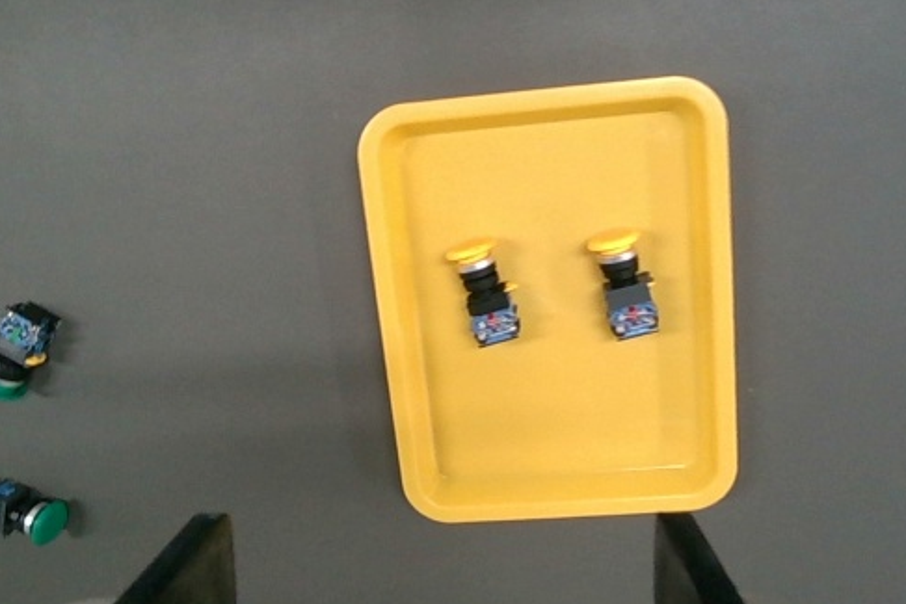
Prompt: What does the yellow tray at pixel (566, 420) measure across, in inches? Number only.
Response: 10.3

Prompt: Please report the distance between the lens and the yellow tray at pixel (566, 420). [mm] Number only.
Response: 588

